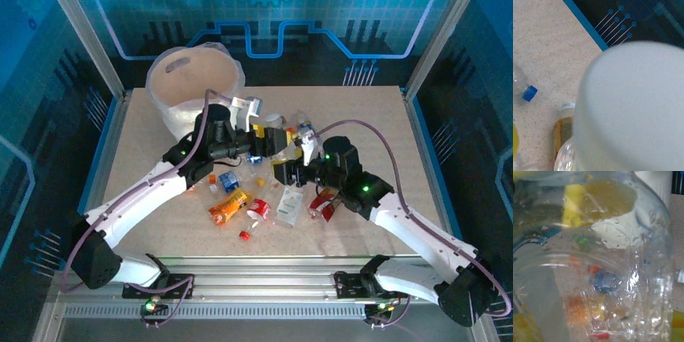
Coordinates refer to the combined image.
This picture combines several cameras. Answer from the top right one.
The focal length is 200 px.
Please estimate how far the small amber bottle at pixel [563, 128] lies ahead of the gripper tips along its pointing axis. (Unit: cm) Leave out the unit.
21.7
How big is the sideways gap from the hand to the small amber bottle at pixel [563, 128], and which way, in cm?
left by 8.4
